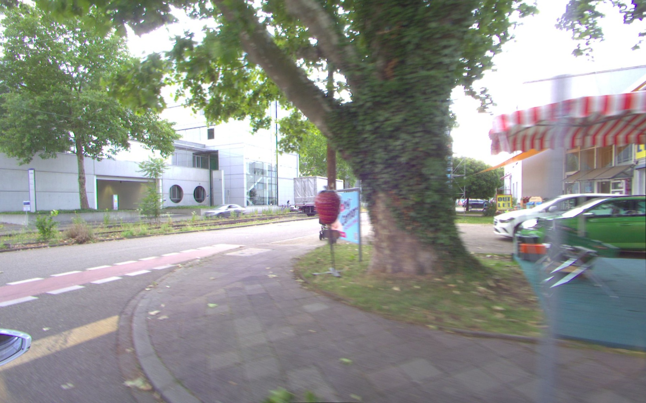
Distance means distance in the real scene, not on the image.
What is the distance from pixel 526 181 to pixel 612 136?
57.7 ft

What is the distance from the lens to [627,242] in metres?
7.77

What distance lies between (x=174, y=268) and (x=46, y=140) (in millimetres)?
24054

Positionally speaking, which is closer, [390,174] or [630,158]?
[390,174]

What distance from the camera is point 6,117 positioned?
2239 cm

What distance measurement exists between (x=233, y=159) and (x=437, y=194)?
46032mm

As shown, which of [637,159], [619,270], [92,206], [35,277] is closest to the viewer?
[619,270]

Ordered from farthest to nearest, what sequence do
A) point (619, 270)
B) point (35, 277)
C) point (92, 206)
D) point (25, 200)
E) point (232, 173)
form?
point (232, 173) > point (92, 206) > point (25, 200) > point (35, 277) > point (619, 270)

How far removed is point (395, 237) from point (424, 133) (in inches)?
60.1

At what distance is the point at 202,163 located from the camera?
49248mm

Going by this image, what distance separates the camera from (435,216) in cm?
473

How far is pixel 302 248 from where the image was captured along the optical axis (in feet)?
32.2

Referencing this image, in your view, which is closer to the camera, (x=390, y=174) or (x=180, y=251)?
(x=390, y=174)

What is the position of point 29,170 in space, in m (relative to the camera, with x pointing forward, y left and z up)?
(30.23, 26.89, 3.30)

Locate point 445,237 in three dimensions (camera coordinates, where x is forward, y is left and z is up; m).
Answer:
(4.69, -1.73, -0.40)

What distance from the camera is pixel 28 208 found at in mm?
25023

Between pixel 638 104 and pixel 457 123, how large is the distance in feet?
6.29

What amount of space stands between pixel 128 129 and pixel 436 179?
26.9 metres

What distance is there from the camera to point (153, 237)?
14.8 meters

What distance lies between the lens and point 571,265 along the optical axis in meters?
5.35

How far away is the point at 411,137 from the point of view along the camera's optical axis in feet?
14.2

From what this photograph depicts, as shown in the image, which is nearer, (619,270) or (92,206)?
(619,270)

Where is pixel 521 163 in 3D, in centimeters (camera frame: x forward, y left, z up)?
(2253, -1349, 289)
